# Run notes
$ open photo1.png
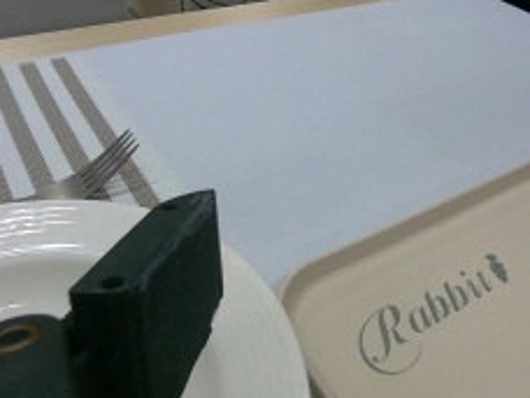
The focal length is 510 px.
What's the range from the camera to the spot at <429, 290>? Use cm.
It's 25.2 centimetres away.

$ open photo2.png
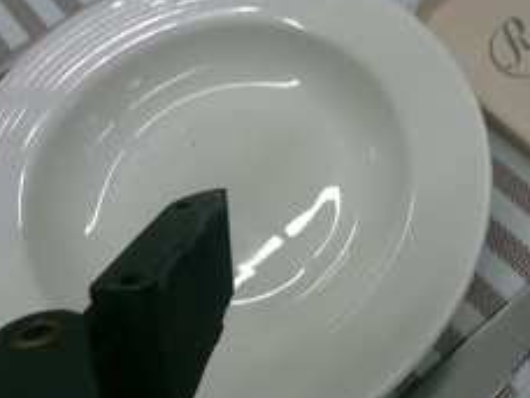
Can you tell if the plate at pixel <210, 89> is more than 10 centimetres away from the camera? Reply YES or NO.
YES.

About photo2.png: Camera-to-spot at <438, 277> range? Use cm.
The spot at <438, 277> sits about 16.6 centimetres away.

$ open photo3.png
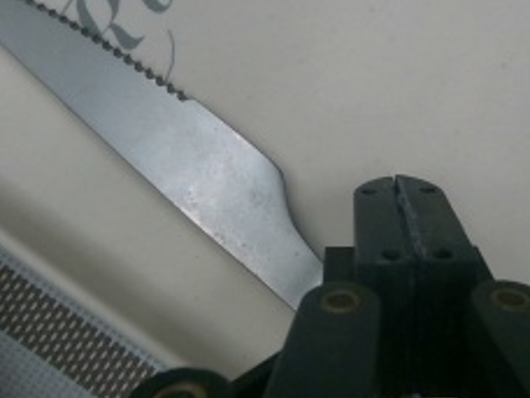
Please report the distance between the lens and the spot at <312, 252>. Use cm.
About 11.3 centimetres from the camera.

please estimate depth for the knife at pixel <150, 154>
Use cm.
The camera is 12.1 centimetres from the knife at pixel <150, 154>.

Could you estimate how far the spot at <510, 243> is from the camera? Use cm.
Estimated at 10.8 centimetres.

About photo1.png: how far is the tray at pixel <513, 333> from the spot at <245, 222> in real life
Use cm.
15.6 centimetres or so.

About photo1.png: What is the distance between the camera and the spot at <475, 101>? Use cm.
Depth: 41.2 centimetres.

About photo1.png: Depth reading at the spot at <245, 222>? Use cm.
It's about 29.7 centimetres away.

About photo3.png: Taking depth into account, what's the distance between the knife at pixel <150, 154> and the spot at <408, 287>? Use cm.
Around 7.1 centimetres.

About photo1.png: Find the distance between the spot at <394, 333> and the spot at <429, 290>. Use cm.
It's about 3.4 centimetres.

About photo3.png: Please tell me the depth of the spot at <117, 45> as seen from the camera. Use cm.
That's 12.7 centimetres.

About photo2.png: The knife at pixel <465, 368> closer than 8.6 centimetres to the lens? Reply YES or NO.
NO.

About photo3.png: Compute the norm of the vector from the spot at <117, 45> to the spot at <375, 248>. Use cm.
Around 8.4 centimetres.

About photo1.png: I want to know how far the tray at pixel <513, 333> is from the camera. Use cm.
Estimated at 23.1 centimetres.

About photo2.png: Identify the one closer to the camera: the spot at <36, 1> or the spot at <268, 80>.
Going with the spot at <268, 80>.

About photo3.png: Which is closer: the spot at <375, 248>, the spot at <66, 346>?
Should be the spot at <375, 248>.

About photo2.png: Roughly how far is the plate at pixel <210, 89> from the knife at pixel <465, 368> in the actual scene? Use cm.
About 16.7 centimetres apart.

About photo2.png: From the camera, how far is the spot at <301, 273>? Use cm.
It's 20.3 centimetres away.

